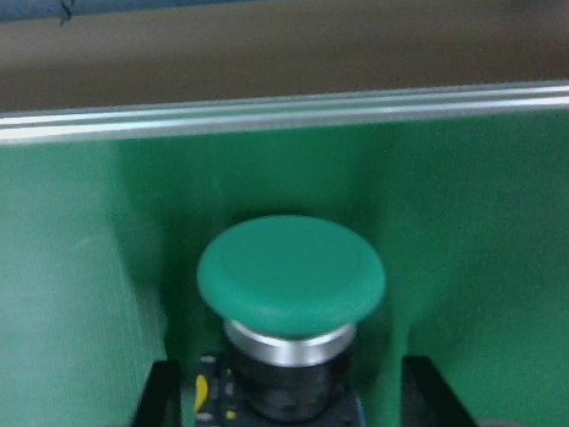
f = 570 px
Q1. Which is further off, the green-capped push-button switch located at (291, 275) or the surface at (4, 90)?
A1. the surface at (4, 90)

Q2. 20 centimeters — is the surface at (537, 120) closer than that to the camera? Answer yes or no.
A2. yes

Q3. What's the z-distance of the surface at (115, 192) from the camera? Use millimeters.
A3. 131 millimeters

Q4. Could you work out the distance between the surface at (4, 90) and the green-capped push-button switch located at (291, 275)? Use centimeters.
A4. 12.5 centimeters

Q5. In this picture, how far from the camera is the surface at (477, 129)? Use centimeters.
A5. 13.3 centimeters

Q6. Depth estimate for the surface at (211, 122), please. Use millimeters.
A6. 127 millimeters

